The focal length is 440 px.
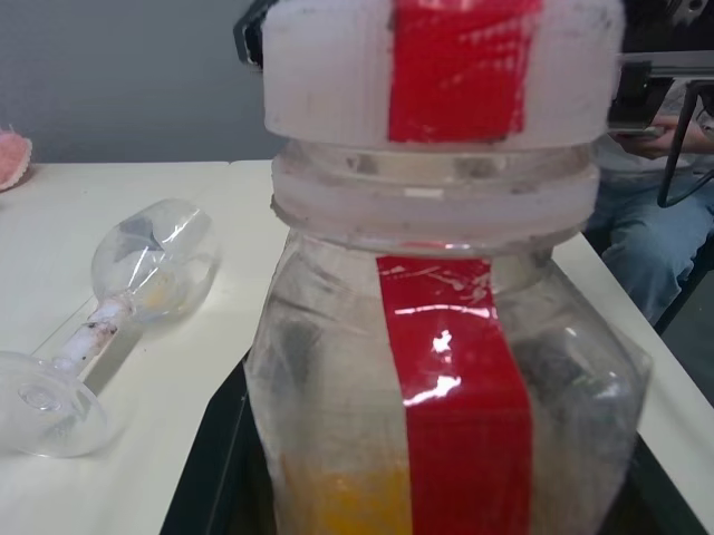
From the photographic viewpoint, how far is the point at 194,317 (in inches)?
12.05

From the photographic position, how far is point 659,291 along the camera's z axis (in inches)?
33.41

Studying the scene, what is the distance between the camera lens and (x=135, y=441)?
0.22 metres

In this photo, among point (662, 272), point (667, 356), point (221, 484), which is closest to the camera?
point (221, 484)

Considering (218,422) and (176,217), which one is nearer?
(218,422)

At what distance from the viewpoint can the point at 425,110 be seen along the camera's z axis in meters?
0.06

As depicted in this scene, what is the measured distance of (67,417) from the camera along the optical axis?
0.20m

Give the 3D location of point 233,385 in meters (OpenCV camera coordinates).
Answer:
(-0.019, 0.018, 0.070)

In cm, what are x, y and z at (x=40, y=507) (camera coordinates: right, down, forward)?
(-13.9, 10.5, 19.1)

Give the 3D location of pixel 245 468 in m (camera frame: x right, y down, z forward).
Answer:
(-0.015, 0.028, 0.061)

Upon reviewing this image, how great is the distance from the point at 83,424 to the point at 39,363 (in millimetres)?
38

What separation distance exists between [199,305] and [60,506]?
0.15 meters

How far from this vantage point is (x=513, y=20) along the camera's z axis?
58mm

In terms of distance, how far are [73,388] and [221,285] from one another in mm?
150

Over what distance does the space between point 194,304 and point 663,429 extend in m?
0.30

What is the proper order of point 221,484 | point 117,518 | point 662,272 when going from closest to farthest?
1. point 221,484
2. point 117,518
3. point 662,272

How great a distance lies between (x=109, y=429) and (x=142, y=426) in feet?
0.05

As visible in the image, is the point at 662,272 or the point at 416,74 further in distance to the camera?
the point at 662,272

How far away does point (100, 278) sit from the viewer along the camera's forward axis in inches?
10.65

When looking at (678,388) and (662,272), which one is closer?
(678,388)

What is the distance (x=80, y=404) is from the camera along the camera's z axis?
199 mm

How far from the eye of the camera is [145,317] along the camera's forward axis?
284 mm

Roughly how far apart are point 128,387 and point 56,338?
84 mm
